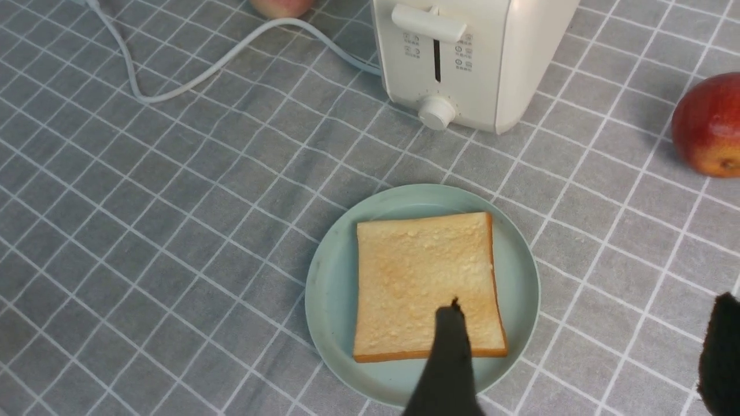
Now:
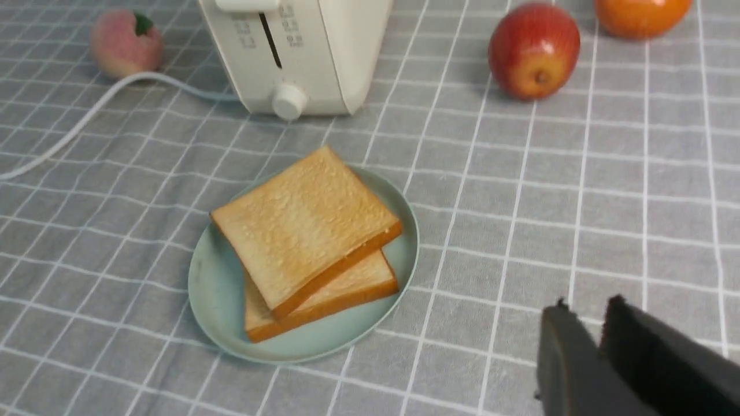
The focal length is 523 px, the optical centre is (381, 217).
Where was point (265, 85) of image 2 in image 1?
[417, 90]
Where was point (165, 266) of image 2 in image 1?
[285, 249]
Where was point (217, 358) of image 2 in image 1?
[320, 364]
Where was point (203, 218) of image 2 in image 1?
[326, 205]
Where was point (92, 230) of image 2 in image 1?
[223, 188]
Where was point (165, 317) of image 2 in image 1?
[279, 303]
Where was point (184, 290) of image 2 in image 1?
[300, 281]
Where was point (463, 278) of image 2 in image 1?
[573, 364]
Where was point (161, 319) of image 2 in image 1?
[275, 304]
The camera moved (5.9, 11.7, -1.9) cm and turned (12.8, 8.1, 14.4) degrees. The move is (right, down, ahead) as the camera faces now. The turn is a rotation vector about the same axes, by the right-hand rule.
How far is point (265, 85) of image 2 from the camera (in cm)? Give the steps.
Match in image 1: (417, 90)
Lens distortion: small
Without the rotation = (417, 90) rotated by (-12.8, -8.1, -14.4) degrees = (326, 212)
Parallax in y = 212 - 85 = 127 px
Pixels from centre = 212 - 217 = -5 px
Depth = (focal length · move down - pixels from centre · move ahead) / parallax = (523 · 11.7 - (-5) · (-1.9)) / 127 = (6119.1 - 9.5) / 127 = 6109.6 / 127 = 48.1 cm
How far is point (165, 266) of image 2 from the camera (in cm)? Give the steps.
Match in image 1: (285, 249)
Lens distortion: small
Without the rotation = (285, 249) rotated by (-12.8, -8.1, -14.4) degrees = (228, 407)
Parallax in y = 407 - 266 = 141 px
Pixels from centre = 407 - 217 = 190 px
Depth = (focal length · move down - pixels from centre · move ahead) / parallax = (523 · 11.7 - 190 · (-1.9)) / 141 = (6119.1 - (-361)) / 141 = 6480.1 / 141 = 46.0 cm
